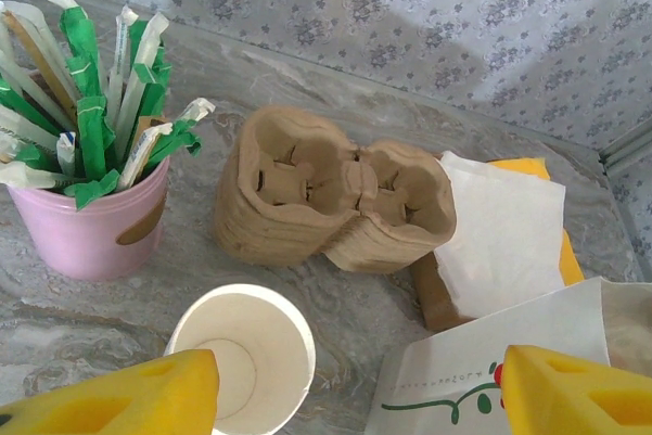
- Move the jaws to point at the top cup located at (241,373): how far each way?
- 0.094 m to the left, 0.196 m down
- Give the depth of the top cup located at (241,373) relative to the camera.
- 0.344 m
